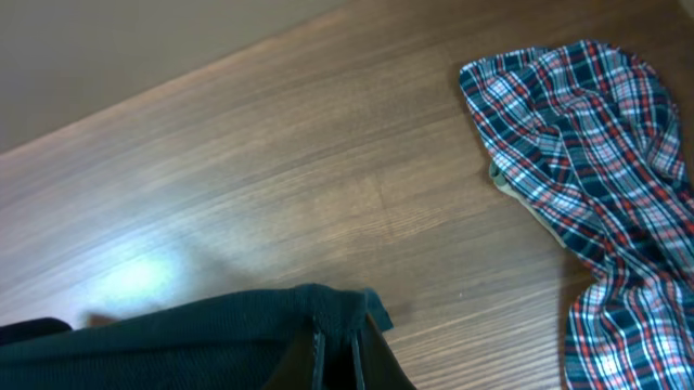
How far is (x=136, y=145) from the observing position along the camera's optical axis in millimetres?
580

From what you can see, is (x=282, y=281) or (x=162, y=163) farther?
(x=162, y=163)

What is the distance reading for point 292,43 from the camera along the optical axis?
0.57 metres

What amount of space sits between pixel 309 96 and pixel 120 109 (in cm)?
33.4

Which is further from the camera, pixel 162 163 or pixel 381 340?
pixel 162 163

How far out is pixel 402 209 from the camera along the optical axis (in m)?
0.49

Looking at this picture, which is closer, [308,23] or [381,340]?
[381,340]

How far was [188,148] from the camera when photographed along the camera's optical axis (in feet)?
1.85

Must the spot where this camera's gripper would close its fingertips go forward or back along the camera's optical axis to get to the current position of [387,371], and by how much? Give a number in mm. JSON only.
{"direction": "back", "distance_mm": 35}

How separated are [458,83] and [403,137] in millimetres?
113

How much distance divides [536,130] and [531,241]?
5.68 inches

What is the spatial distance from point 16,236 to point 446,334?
0.69 metres

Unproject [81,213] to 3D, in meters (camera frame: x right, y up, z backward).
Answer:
(-0.427, -0.033, -0.568)

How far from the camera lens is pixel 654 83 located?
16.94 inches

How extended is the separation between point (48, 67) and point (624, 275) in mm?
779

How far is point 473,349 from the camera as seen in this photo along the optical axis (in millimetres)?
438

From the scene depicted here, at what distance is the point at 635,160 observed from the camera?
1.261ft

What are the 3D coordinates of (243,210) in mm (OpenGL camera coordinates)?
(-150, -25, -525)

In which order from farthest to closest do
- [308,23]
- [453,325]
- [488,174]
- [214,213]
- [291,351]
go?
[308,23] → [214,213] → [488,174] → [453,325] → [291,351]

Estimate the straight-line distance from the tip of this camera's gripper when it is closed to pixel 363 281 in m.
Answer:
0.39

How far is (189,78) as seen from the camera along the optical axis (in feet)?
1.94

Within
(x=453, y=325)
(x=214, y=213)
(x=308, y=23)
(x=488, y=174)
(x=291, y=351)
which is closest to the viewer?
(x=291, y=351)

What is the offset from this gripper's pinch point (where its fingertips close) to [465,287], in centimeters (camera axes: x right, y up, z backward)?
(15.8, -8.7, -36.0)

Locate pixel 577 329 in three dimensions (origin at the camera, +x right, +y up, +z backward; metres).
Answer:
(0.276, -0.161, -0.411)

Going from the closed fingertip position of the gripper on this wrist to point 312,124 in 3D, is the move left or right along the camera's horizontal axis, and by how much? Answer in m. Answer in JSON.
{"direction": "left", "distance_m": 0.047}

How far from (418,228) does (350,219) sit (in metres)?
0.09

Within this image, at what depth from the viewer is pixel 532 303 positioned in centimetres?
43.9
